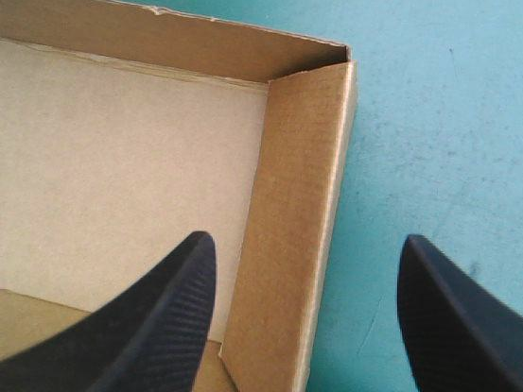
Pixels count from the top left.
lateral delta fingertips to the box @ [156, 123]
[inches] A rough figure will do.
4 left
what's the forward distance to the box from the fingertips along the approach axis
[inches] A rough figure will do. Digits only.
8
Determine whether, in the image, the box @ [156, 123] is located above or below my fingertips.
above
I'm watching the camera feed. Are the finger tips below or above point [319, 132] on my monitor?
below
